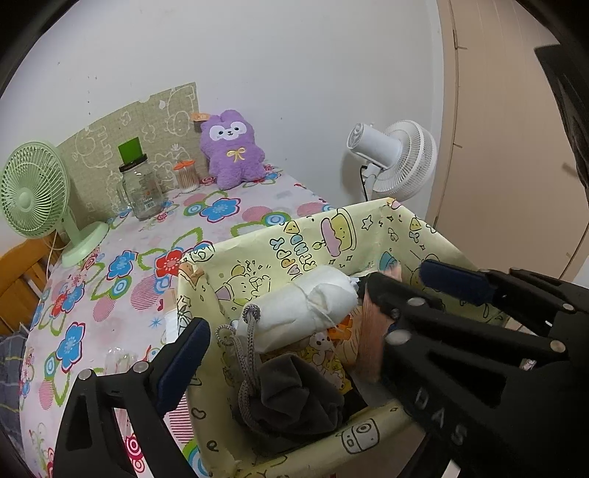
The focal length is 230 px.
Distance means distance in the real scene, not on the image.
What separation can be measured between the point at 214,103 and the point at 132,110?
227 mm

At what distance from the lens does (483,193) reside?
0.729m

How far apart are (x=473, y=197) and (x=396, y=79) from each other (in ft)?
2.066

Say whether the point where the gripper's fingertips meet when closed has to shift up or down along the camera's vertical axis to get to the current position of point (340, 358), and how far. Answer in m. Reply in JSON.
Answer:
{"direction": "down", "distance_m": 0.041}

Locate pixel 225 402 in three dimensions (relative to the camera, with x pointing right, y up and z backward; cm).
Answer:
(-3.9, -7.9, -10.0)

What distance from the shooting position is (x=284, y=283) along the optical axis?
7.79 inches

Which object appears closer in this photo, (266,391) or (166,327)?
(266,391)

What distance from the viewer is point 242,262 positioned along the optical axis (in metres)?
0.173

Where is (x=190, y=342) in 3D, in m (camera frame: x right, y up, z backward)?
(-0.046, -0.037, -0.086)

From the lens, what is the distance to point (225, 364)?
5.31 inches

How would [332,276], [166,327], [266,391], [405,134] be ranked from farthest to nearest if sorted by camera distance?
[405,134]
[166,327]
[332,276]
[266,391]

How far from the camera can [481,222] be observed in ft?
2.602

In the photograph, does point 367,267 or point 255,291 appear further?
point 367,267

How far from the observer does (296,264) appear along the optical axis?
19.2cm

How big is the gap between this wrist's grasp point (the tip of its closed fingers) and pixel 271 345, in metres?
0.025

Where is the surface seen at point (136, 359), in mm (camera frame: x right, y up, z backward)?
(-181, -115, -189)

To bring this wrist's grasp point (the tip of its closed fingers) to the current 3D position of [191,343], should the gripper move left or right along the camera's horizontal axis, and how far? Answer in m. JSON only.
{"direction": "left", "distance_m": 0.046}

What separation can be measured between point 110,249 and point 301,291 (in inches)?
17.83

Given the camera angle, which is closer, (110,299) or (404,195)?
(110,299)

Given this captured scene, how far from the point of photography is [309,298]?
0.136 meters

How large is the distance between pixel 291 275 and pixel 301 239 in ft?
0.113

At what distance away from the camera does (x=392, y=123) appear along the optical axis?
29.31 inches

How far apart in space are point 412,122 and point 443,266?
2.164 feet

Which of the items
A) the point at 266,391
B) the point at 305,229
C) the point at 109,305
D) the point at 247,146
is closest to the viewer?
the point at 266,391

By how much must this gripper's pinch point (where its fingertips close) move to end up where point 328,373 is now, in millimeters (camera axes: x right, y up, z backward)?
(21, -41, -2)

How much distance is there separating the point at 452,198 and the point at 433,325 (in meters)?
1.179

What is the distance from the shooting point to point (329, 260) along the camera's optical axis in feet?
0.669
